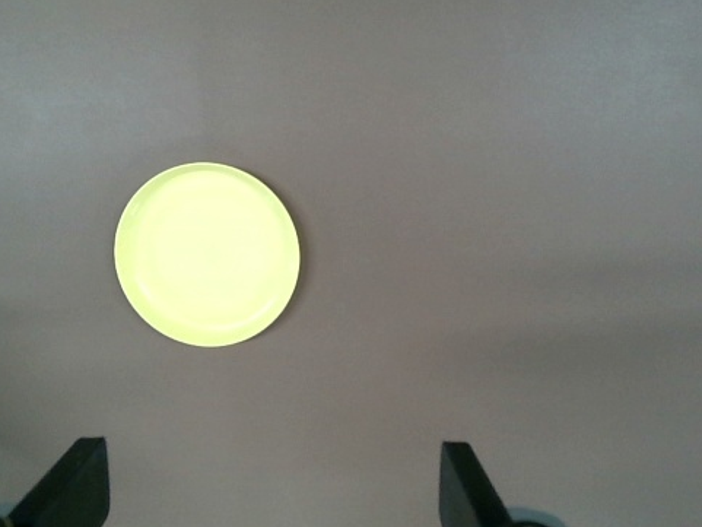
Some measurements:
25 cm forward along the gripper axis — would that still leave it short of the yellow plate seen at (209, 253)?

yep

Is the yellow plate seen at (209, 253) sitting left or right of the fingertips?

left

